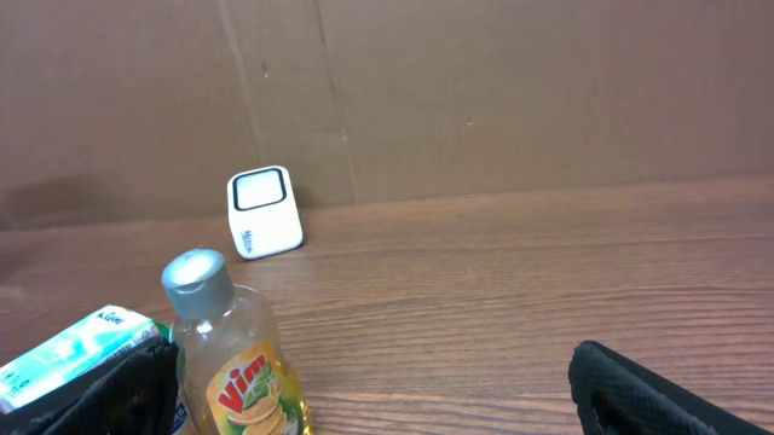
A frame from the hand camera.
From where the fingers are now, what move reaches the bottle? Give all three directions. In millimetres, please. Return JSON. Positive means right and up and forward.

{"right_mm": -79, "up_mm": -97, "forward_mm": 83}

